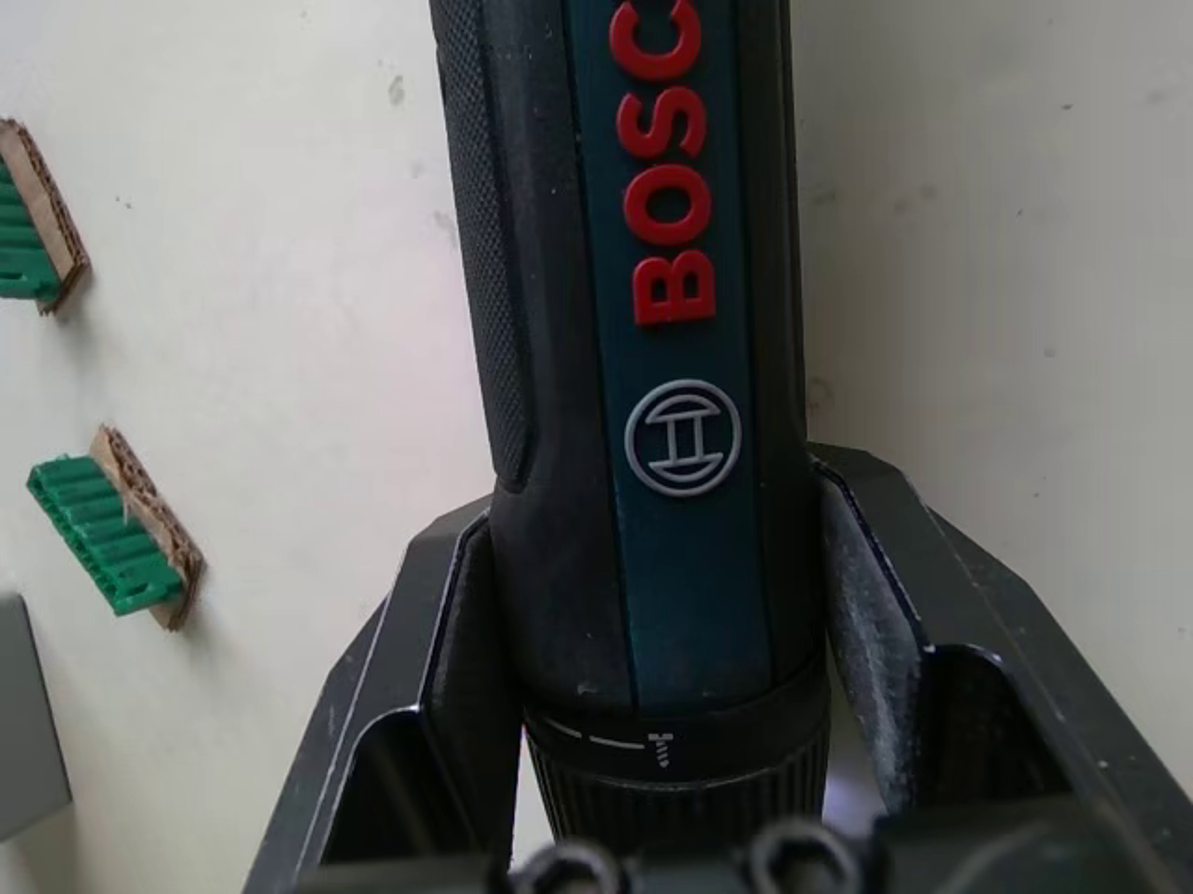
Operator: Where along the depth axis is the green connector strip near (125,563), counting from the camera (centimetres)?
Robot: The camera is 17.4 cm from the green connector strip near (125,563).
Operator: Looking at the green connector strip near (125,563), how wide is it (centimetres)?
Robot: About 1.6 cm.
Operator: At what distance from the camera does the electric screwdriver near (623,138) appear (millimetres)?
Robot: The camera is 63 mm from the electric screwdriver near (623,138).
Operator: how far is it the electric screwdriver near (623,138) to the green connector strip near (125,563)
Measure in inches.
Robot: I get 6.7 in.
